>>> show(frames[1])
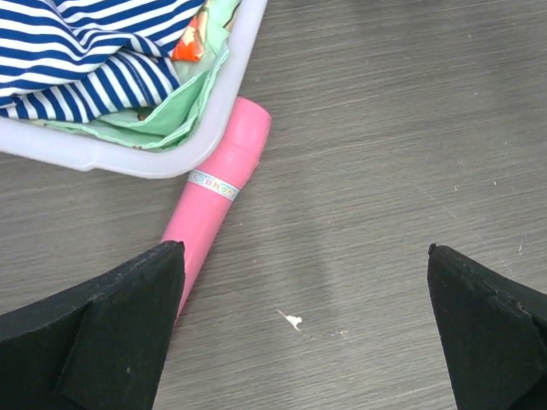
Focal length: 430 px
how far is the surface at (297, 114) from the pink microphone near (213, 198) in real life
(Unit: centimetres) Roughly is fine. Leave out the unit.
10

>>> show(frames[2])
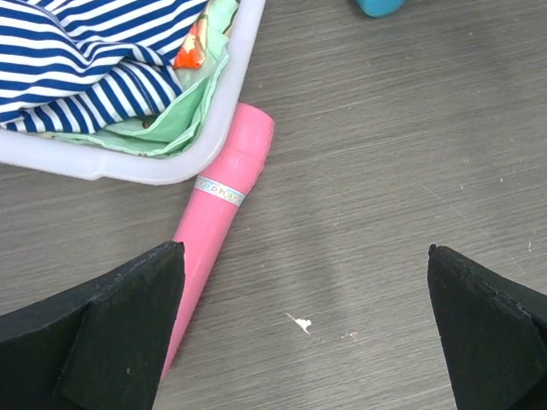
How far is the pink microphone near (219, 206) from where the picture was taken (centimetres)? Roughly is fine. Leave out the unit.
30

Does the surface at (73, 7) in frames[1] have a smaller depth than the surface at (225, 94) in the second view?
No.

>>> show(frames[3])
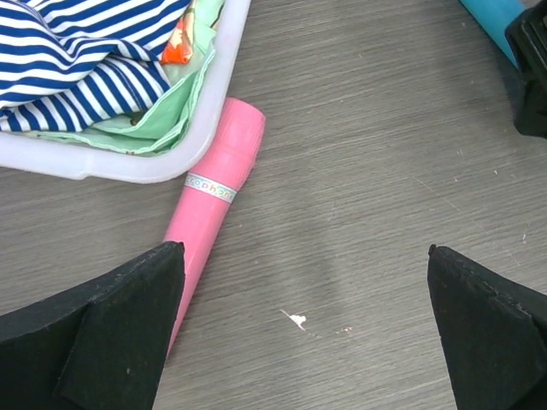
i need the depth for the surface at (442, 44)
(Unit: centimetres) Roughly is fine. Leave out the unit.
35

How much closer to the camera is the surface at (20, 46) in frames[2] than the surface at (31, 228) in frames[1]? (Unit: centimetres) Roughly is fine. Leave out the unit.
9

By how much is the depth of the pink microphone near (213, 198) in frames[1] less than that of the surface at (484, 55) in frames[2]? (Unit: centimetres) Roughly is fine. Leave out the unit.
5

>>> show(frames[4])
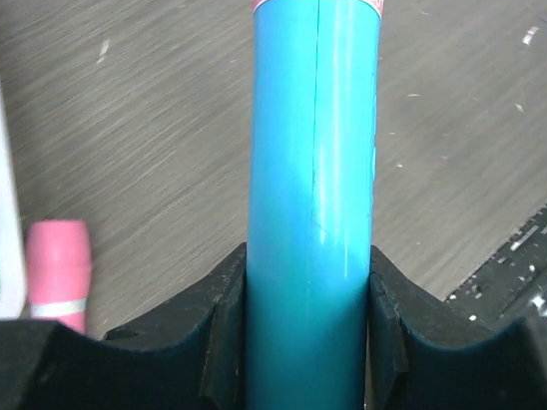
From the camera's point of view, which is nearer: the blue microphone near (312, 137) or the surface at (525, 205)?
blue microphone near (312, 137)

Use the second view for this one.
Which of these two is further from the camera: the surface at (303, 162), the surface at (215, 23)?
surface at (303, 162)

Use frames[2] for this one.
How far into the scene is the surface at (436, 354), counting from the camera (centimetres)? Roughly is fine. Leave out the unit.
32

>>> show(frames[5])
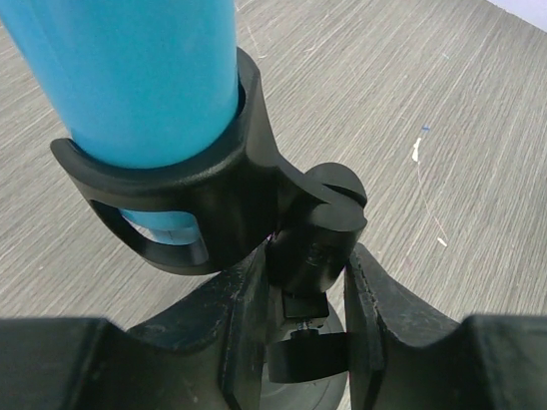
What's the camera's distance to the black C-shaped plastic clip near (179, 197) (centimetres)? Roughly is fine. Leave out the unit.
8

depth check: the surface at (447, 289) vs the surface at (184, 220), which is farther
surface at (447, 289)

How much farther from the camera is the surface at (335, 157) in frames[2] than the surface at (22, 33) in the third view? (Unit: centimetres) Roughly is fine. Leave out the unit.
10

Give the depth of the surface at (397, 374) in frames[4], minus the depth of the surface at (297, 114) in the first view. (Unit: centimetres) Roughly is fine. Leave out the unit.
-28

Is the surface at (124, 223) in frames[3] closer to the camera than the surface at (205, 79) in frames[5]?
No.

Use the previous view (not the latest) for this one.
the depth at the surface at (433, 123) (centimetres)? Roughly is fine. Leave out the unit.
43

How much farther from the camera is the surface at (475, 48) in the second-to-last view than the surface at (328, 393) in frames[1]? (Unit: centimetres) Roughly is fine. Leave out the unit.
13

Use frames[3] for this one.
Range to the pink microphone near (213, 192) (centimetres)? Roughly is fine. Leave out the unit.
30

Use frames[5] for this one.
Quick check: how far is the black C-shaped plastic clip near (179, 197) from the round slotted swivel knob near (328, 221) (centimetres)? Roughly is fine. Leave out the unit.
4

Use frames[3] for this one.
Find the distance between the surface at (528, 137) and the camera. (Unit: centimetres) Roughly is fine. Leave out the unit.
34

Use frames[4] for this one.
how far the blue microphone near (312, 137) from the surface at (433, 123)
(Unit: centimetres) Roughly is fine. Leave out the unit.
37

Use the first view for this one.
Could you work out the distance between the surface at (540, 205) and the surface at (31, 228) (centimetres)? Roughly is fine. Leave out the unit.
40

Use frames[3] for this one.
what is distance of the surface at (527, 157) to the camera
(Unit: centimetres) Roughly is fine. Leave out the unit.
33

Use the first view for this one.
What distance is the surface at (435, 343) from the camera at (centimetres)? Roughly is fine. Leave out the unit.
32

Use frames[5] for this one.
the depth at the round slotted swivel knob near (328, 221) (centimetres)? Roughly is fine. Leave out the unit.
11

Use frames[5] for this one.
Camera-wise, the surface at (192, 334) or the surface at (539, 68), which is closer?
surface at (192, 334)

